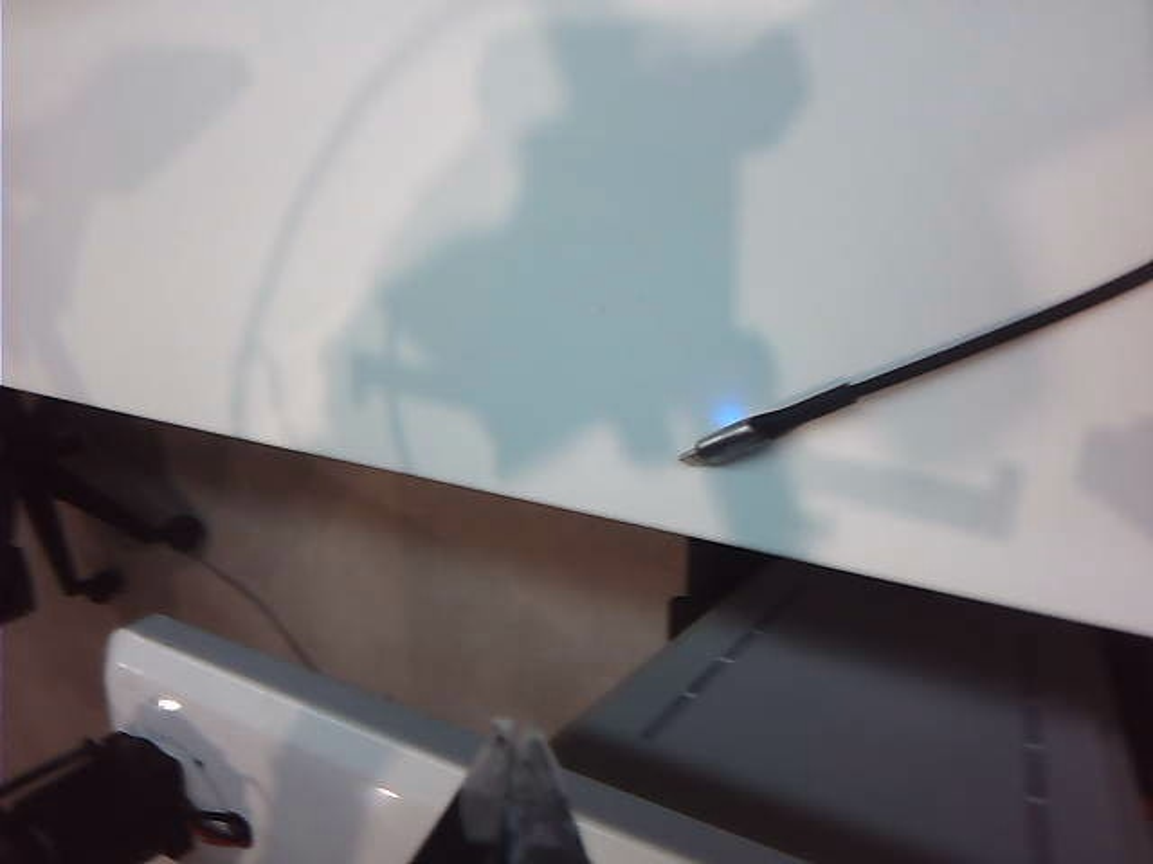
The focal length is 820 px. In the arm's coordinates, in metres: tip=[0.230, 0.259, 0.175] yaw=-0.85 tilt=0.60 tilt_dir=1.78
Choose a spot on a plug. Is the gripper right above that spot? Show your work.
Plug: at (757, 429)
Spot straight below the gripper: (846, 452)
Error right in the picture: about -0.022 m
Error up in the picture: about 0.004 m
Picture right, in the arm's axes = (cos(yaw), sin(yaw)) = (cos(-0.85), sin(-0.85)) = (0.660, -0.751)
Picture up, in the arm's axes = (-sin(yaw), cos(yaw)) = (0.751, 0.660)
Move = error right * picture right + error up * picture up = -0.022 * (0.660, -0.751) + 0.004 * (0.751, 0.660) = (-0.012, 0.019) m
New position = tip + move = (0.230, 0.259) + (-0.012, 0.019) = (0.218, 0.278) m
Length of the move = sqrt((-0.012)^2 + 0.019^2) = 0.022 m
Lined up (within 0.02 m)? 0.022 >= 0.02, so no
